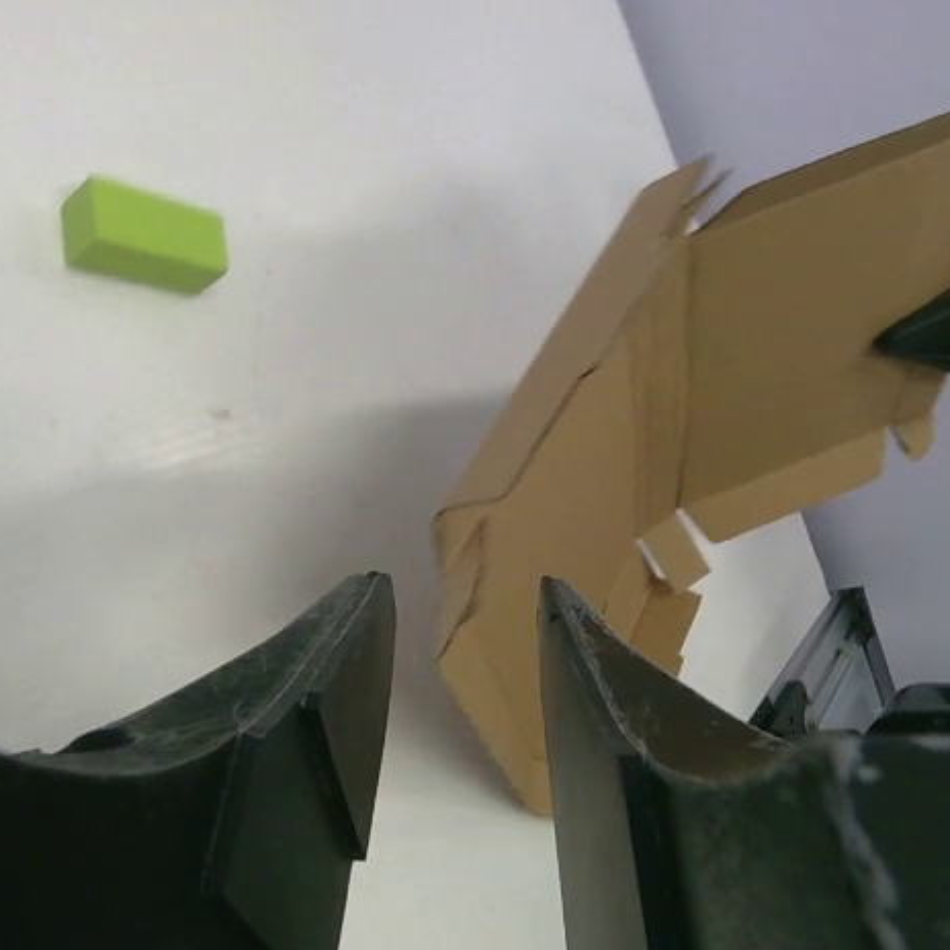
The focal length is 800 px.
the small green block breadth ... 0.031m
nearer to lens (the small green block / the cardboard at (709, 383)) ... The small green block
